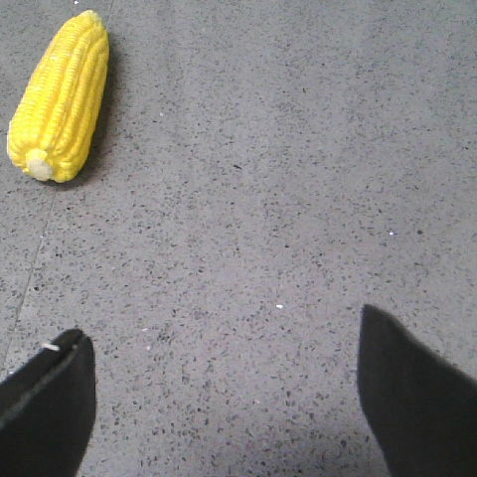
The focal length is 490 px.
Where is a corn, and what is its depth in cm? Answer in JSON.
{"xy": [51, 128], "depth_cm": 30.6}
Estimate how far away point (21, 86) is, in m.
0.404
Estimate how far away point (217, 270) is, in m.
0.291
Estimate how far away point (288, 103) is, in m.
0.380
